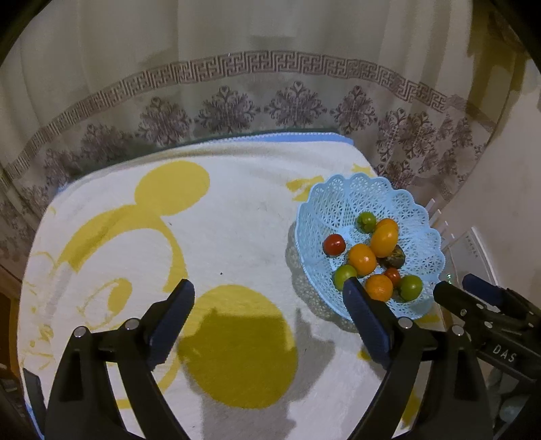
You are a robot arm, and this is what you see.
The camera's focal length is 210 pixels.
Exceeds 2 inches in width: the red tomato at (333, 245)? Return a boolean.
False

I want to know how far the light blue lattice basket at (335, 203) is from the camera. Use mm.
286 millimeters.

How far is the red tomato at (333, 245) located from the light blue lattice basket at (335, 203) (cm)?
6.6 centimeters.

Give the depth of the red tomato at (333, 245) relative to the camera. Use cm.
25.2 centimeters.

